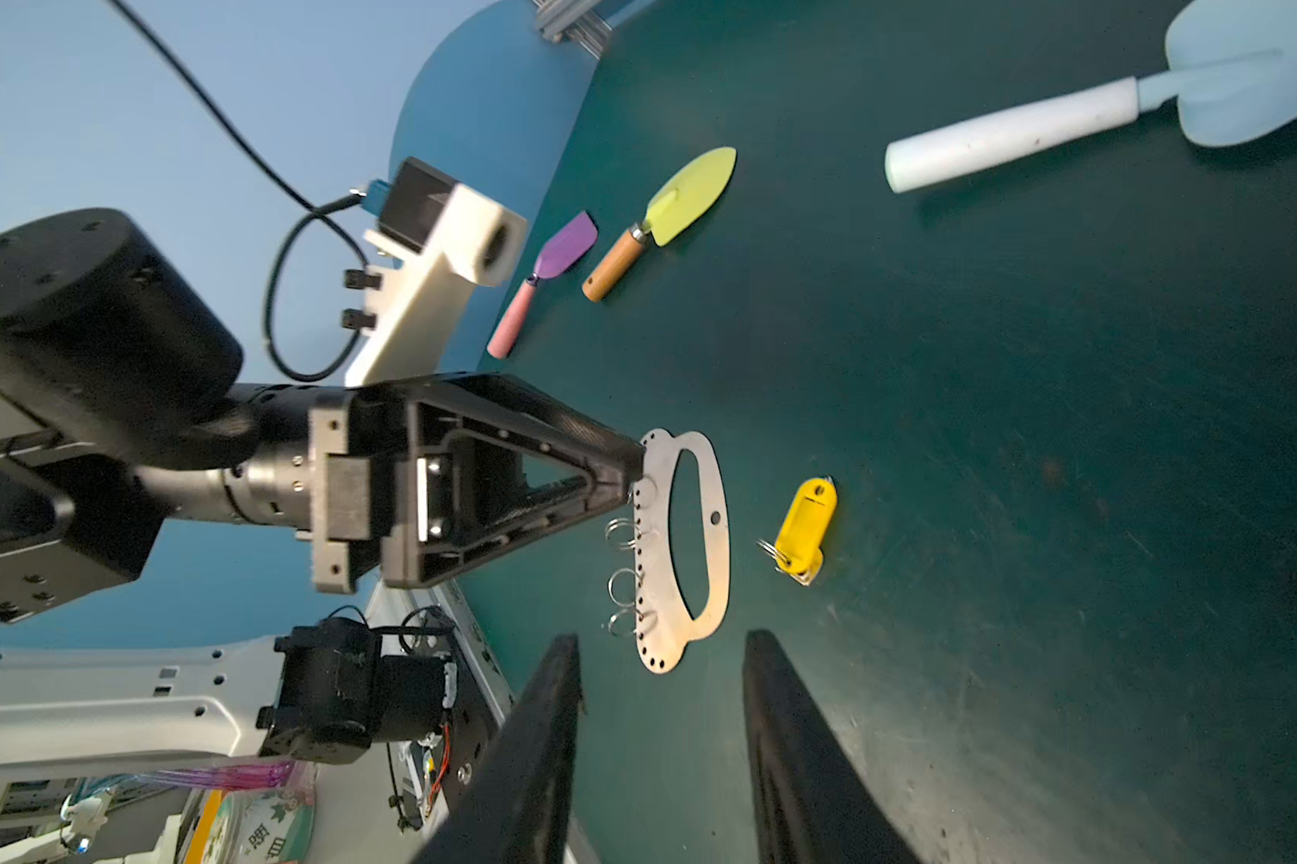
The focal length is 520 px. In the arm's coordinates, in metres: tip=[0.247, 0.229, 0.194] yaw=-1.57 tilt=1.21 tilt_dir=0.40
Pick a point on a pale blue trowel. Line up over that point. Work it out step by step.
Pale blue trowel: pixel (1264, 51)
Spot straight below the gripper: (989, 685)
Offset right in the image ~ 0.163 m
Offset up in the image ~ 0.189 m
Image right, in the arm's axes = (cos(yaw), sin(yaw)) = (cos(-1.57), sin(-1.57)) = (0.001, -1.000)
Image up, in the arm's axes = (-sin(yaw), cos(yaw)) = (1.000, 0.001)
Move = offset right * image right + offset up * image up = 0.163 * (0.001, -1.000) + 0.189 * (1.000, 0.001) = (0.189, -0.163) m
Goal = tip + move = (0.247, 0.229) + (0.189, -0.163) = (0.436, 0.066) m
Distance to move = sqrt(0.189**2 + (-0.163)**2) = 0.250 m
Lined up already (within 0.02 m)? 0.250 >= 0.02, so no
